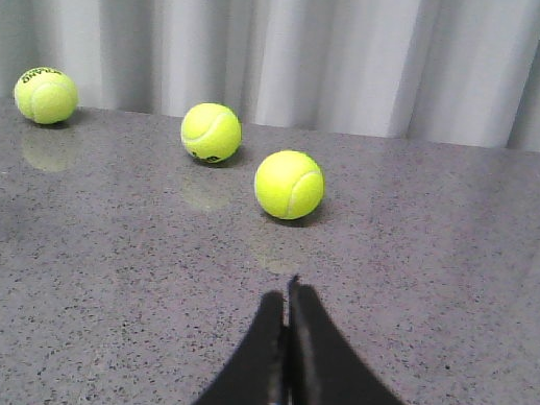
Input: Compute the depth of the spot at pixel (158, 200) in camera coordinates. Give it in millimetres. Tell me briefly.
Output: From where the picture was taken, the spot at pixel (158, 200) is about 504 millimetres away.
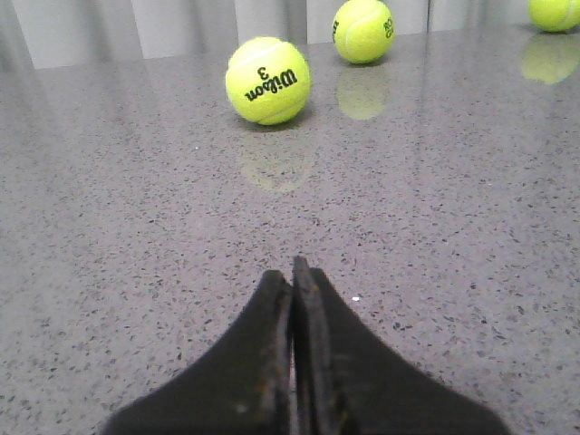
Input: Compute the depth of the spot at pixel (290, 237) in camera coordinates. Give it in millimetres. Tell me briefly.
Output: From where the picture was taken, the spot at pixel (290, 237) is about 232 millimetres away.
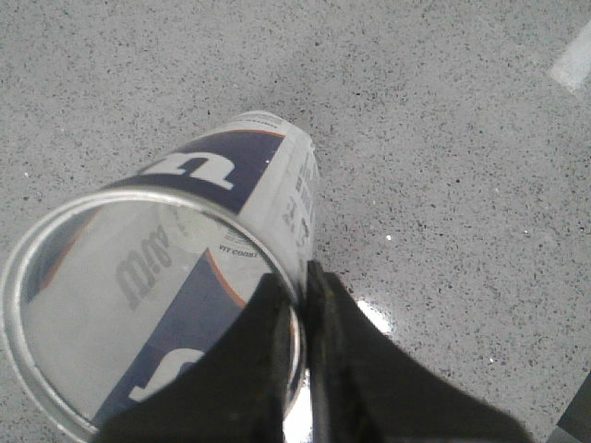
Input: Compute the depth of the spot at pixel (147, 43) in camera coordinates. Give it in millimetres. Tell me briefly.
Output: From where the picture was taken, the spot at pixel (147, 43) is about 334 millimetres away.
